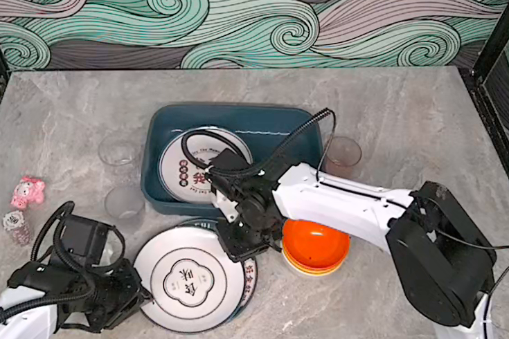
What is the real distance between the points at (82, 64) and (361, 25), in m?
0.697
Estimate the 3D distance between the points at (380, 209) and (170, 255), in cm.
47.1
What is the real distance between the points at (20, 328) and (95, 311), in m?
0.197
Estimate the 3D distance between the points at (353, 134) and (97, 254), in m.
0.652
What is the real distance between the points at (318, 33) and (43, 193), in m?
0.724
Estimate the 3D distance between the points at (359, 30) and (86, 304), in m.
0.874
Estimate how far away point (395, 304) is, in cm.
88.1
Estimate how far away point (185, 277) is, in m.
0.880
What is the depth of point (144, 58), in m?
1.258
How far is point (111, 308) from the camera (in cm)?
73.8
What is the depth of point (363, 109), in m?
1.178
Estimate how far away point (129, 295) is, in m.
0.747
